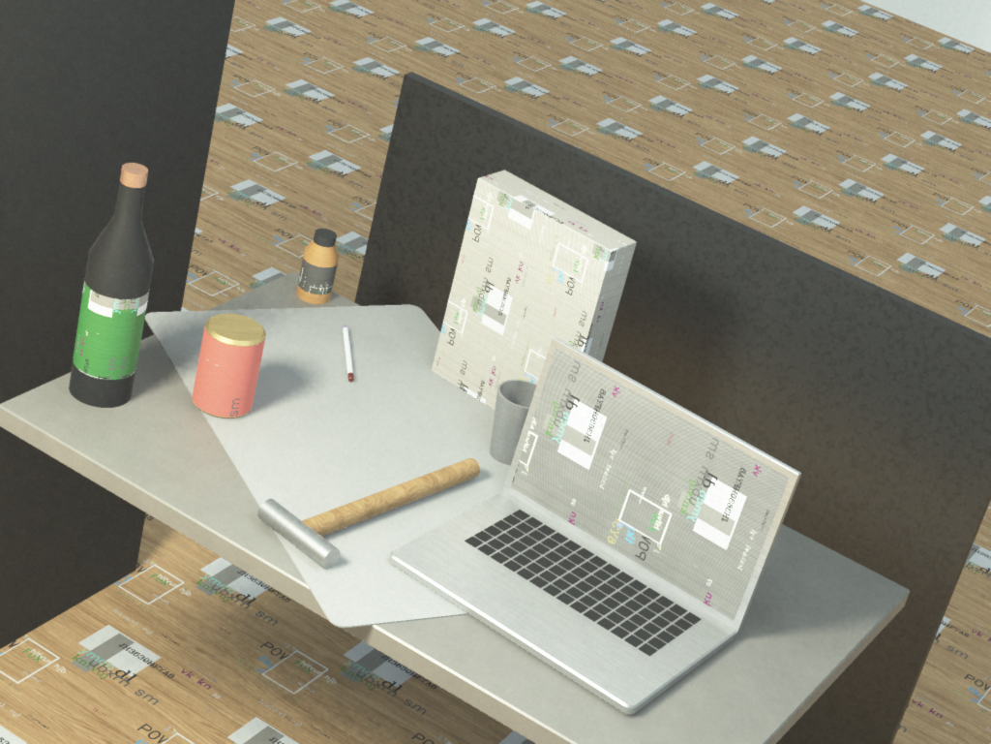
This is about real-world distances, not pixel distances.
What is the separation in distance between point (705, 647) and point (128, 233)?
81.3 centimetres

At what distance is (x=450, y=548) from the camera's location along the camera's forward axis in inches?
95.47

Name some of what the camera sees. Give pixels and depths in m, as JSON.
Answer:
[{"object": "can", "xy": [228, 365], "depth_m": 2.539}, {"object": "pen", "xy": [347, 354], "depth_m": 2.773}]

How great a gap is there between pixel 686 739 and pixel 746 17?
448.2cm

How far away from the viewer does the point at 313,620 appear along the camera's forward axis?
10.923 feet

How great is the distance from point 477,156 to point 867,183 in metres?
2.689

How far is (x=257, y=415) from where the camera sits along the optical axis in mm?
2605

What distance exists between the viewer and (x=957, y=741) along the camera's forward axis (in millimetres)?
3438

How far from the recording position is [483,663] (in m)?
2.275

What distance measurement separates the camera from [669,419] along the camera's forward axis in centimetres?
240.9

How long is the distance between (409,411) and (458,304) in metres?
0.155

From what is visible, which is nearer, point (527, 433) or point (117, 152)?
point (527, 433)

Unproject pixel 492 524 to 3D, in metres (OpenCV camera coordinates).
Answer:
(-0.004, 0.179, 2.488)

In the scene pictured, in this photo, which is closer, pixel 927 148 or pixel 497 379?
pixel 497 379

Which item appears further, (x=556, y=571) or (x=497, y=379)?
(x=497, y=379)

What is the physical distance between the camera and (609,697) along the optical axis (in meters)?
2.254

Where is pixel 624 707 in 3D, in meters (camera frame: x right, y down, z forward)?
(0.137, 0.355, 2.246)

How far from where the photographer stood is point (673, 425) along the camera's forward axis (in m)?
2.407
